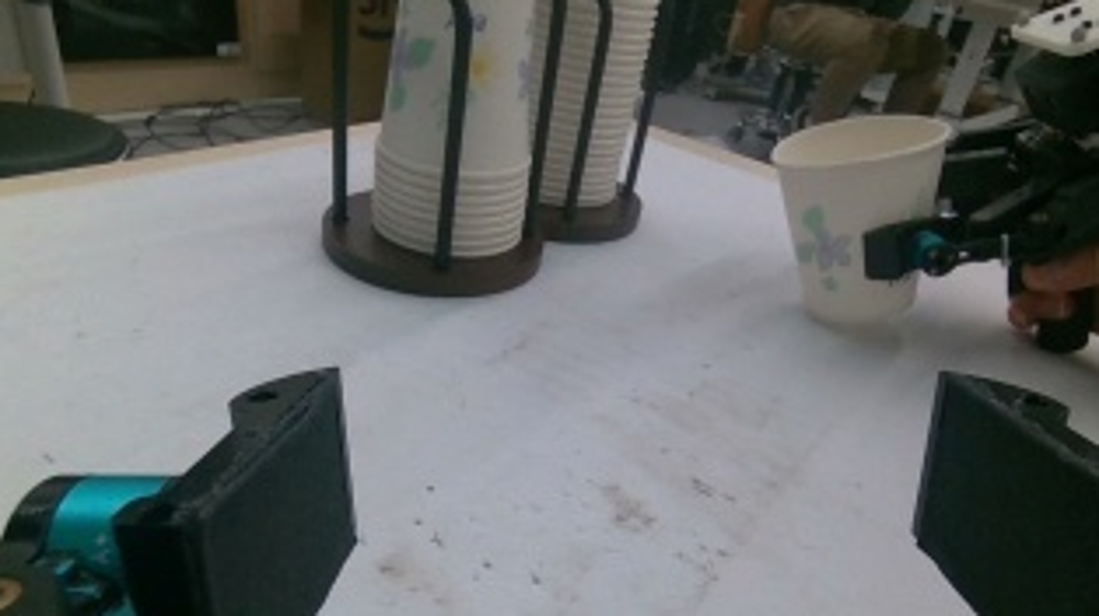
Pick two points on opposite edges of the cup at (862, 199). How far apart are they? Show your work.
Actual size ≈ 10.6 cm
Opposite edges: (862, 117), (862, 327)
Size in the image = 327 − 117 = 210 px
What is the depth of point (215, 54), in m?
2.61
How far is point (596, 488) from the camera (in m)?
0.25
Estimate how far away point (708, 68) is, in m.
3.62
